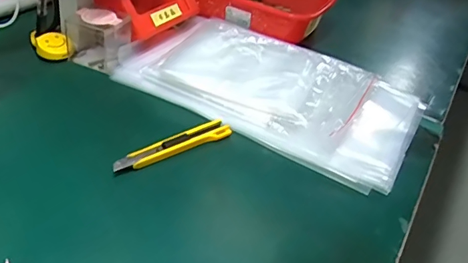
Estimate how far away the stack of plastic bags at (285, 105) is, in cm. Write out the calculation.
Opposite edges: (123, 46), (398, 170)
Physical size across the view ≈ 35.4 cm
Size in pixels = √((398 − 123)² + (170 − 46)²) = 302 px
Focal length ≈ 480 px
Distance from the camera = focal length × physical size ÷ size in pixels = 480 × 35.4 ÷ 302 = 56.3 cm
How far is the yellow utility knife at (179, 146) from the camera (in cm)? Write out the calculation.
Opposite edges: (112, 167), (229, 125)
Physical size across the view ≈ 12.1 cm
Size in pixels = √((229 − 112)² + (167 − 125)²) = 124 px
Distance from the camera = focal length × physical size ÷ size in pixels = 480 × 12.1 ÷ 124 = 46.8 cm
